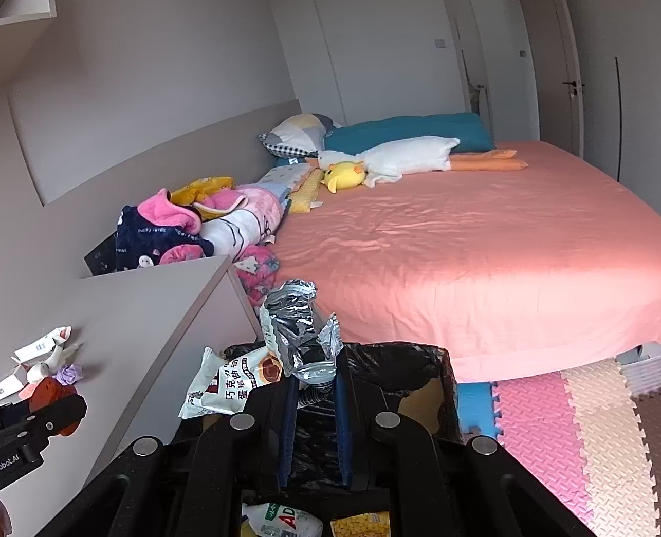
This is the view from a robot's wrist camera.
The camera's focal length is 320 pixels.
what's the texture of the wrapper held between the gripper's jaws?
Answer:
crinkled and shiny
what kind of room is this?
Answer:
it's a bedroom with a large bed and colourful foam mats on the floor.
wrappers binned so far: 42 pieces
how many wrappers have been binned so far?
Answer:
42 pieces
camera to the crumpled snack wrapper at pixel (255, 373) distance pls
Report lengths in centimetres. Number only.
Answer:
17.2
How far is the spot at (225, 38) away from the crumpled snack wrapper at pixel (255, 373)? Report lengths in centimetres. Number only.
Answer:
198.8
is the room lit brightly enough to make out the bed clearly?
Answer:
yes, it's clear
